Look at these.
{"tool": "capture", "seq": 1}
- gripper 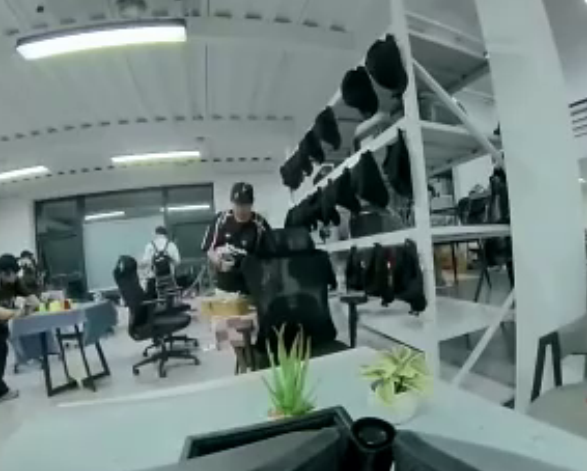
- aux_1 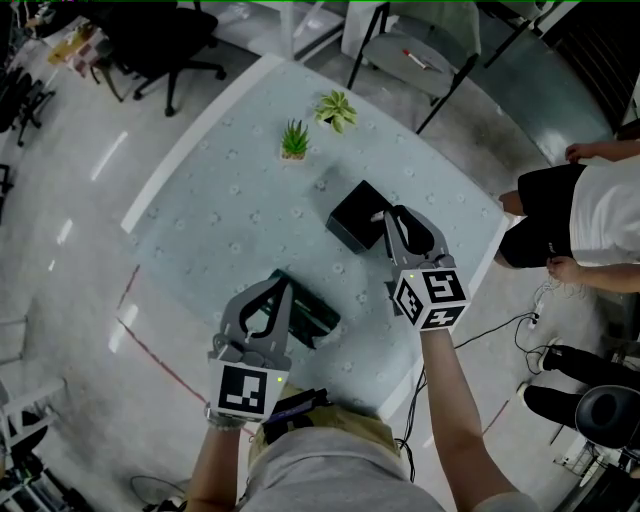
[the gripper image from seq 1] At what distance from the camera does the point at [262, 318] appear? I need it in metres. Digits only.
1.72
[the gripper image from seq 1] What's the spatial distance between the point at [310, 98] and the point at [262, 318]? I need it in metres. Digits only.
2.86
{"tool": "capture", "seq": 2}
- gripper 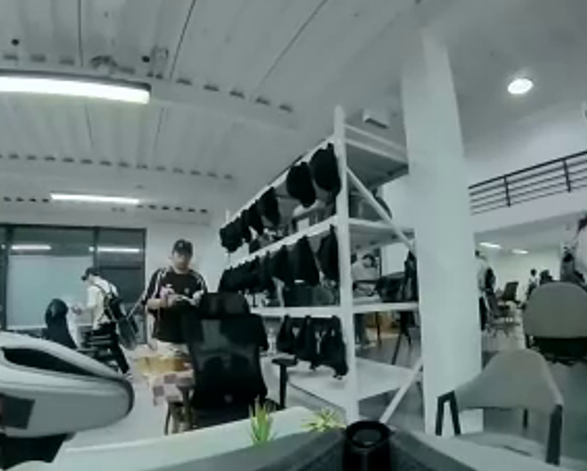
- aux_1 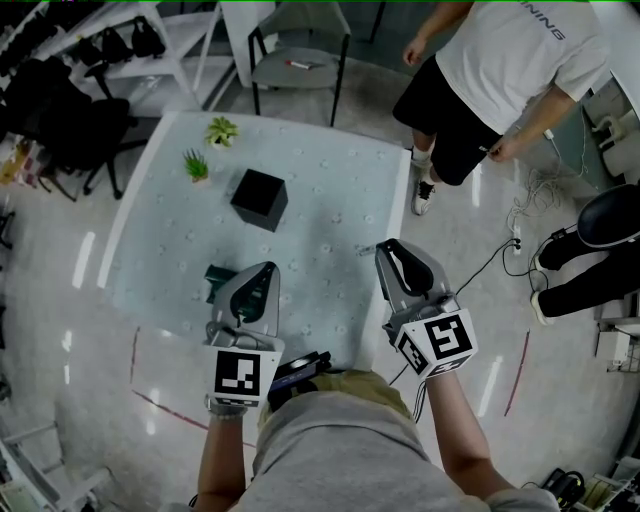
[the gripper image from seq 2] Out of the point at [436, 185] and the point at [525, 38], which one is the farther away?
point at [525, 38]
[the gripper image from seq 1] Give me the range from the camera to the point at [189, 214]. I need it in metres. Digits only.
4.93
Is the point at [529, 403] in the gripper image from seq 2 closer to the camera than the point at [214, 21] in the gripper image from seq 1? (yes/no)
yes
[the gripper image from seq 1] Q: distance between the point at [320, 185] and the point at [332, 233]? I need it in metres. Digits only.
0.34
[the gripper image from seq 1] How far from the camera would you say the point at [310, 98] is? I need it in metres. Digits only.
3.66
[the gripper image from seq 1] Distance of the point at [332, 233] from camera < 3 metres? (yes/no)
yes
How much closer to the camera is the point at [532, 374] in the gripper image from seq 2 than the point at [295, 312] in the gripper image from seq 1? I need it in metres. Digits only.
0.81
